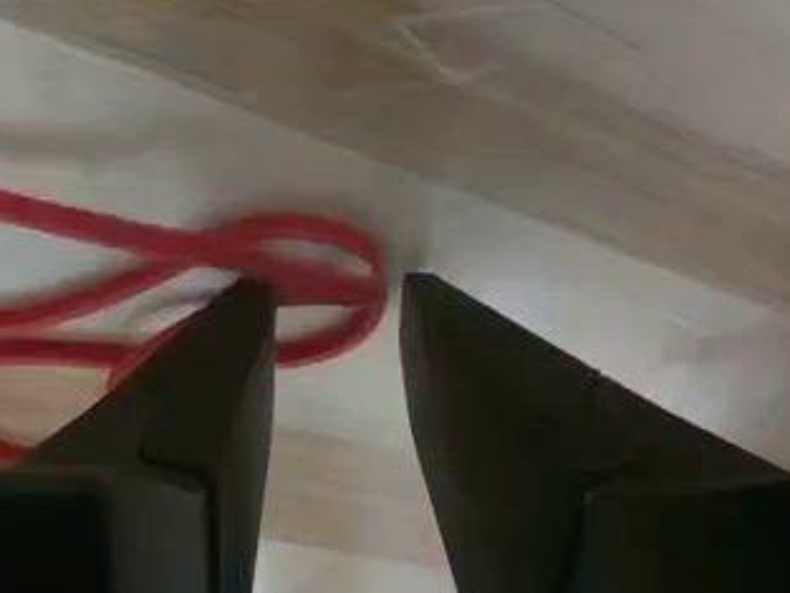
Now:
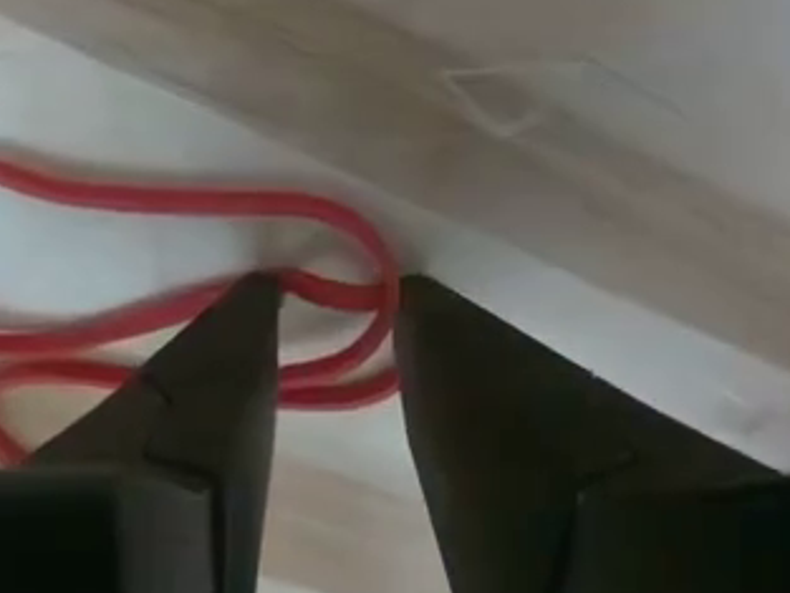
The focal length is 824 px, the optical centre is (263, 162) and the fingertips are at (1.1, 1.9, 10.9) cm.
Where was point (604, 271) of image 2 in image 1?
[566, 213]
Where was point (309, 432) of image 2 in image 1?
[288, 396]
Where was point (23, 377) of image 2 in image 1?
out of view
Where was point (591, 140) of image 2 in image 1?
[555, 84]
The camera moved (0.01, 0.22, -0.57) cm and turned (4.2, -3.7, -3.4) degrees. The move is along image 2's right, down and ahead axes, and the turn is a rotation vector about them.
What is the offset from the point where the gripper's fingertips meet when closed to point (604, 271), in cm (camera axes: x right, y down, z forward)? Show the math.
Match in image 1: (566, 213)
Lens distortion: small
Without the rotation = (566, 213) rotated by (-4.2, 3.7, 3.4) degrees = (625, 296)
Parallax in y = 296 - 271 = 25 px
Pixels from centre = 296 - 162 = 134 px
Depth = (focal length · move down - pixels from centre · move ahead) / parallax = (824 · 0.22 - 134 · (-0.57)) / 25 = (181.28 - (-76.38)) / 25 = 257.66 / 25 = 10.3 cm
Right of the camera = (x - centre x) · depth / focal length = (604 - 263) · 10.3 / 824 = 4.3 cm
Down from the camera = (y - centre y) · depth / focal length = (271 - 162) · 10.3 / 824 = 1.4 cm
Offset = (right, down, depth) - fingertips = (4.3, 1.4, 10.3) - (1.1, 1.9, 10.9) = (3.2, -0.5, -0.6) cm
Between the fingers? maybe
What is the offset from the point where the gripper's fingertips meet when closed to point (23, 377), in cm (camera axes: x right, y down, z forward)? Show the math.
Match in image 1: out of view, so can't triangulate
Depth by eye ≈ 11.3 cm
Right of the camera = (x - centre x) · depth / focal length = (23 - 263) · 11.3 / 824 = -3.3 cm
Down from the camera = (y - centre y) · depth / focal length = (377 - 162) · 11.3 / 824 = 2.9 cm
Offset = (right, down, depth) - fingertips = (-3.3, 2.9, 11.3) - (1.1, 1.9, 10.9) = (-4.4, 1.0, 0.4) cm
Between the fingers? maybe
